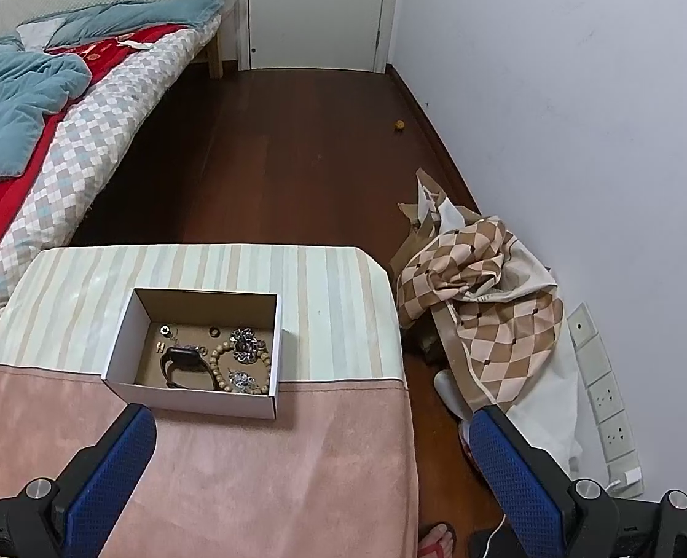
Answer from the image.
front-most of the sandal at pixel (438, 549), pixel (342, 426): Pixel (342, 426)
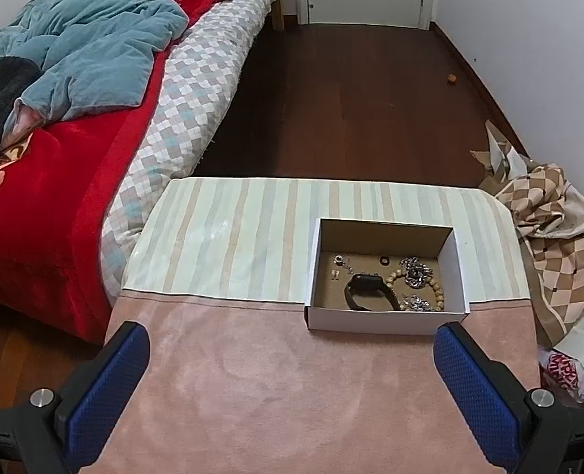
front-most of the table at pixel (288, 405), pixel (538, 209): The table at pixel (288, 405)
